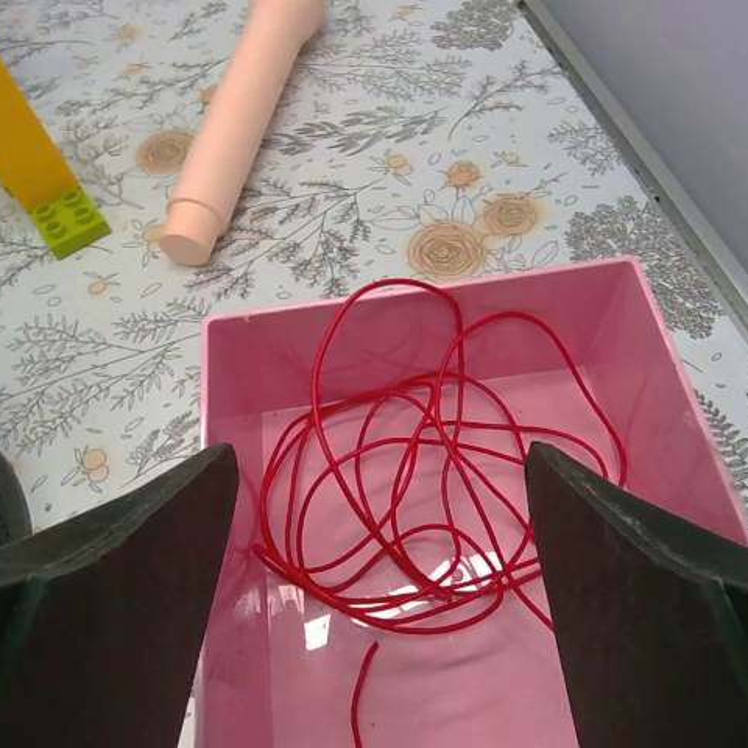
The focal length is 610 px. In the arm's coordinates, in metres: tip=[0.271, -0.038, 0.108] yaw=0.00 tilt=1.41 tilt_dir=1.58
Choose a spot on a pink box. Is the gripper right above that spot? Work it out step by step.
Pink box: at (602, 306)
Spot straight below the gripper: (399, 554)
Offset right in the image ≈ 0.078 m
Offset up in the image ≈ 0.079 m
Image right, in the arm's axes = (cos(yaw), sin(yaw)) = (cos(0.00), sin(0.00)) = (1.000, 0.000)
Image up, in the arm's axes = (-sin(yaw), cos(yaw)) = (0.000, 1.000)
Move = offset right × image right + offset up × image up = 0.078 × (1.000, 0.000) + 0.079 × (0.000, 1.000) = (0.078, 0.079) m
New position = tip + move = (0.271, -0.038) + (0.078, 0.079) = (0.349, 0.041) m
Distance to move = √(0.078² + 0.079²) = 0.111 m
Lined up (within 0.02 m)? 0.111 ≥ 0.02, so no
